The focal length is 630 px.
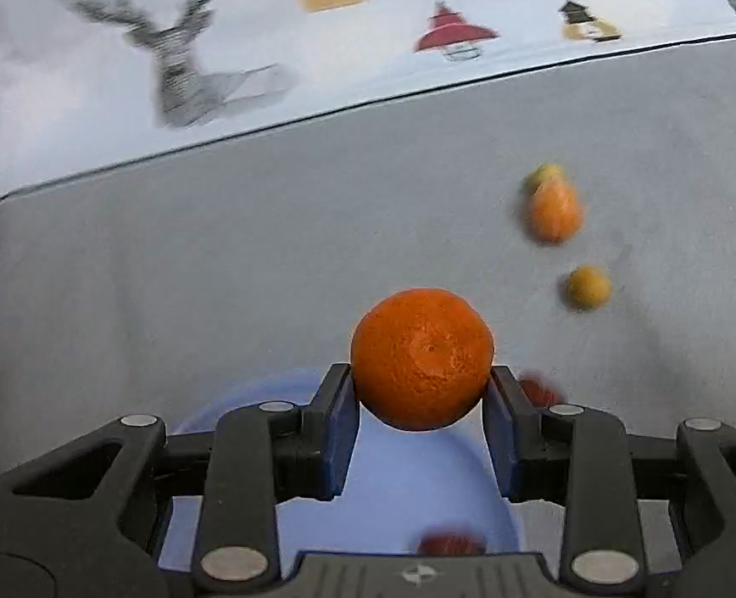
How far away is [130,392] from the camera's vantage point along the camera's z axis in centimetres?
36.5

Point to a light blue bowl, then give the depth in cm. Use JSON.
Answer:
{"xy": [381, 495], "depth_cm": 32.0}

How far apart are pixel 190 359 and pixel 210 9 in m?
0.330

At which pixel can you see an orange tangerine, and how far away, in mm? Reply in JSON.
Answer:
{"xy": [421, 357], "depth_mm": 135}

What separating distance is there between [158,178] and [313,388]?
0.749 feet

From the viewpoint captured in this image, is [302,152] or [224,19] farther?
[224,19]

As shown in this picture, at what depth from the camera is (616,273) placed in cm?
39.7

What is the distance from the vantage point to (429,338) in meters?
0.137

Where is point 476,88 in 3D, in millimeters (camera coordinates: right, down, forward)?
(90, -177, 509)

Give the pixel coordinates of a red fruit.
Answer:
(451, 544)

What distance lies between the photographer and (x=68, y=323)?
392mm

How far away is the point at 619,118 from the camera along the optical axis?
481mm

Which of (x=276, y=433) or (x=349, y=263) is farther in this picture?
(x=349, y=263)

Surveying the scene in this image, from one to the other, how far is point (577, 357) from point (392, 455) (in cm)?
12.7

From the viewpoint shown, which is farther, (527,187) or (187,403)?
(527,187)

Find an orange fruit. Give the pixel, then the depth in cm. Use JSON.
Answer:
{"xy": [554, 210], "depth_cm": 40.3}

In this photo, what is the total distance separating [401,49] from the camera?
1.768 feet

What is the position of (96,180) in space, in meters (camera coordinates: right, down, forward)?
(-0.218, -0.089, 0.464)

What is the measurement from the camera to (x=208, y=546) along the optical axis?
0.069m

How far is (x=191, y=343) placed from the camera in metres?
0.384

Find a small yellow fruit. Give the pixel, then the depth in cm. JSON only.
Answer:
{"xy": [587, 287], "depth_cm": 37.8}
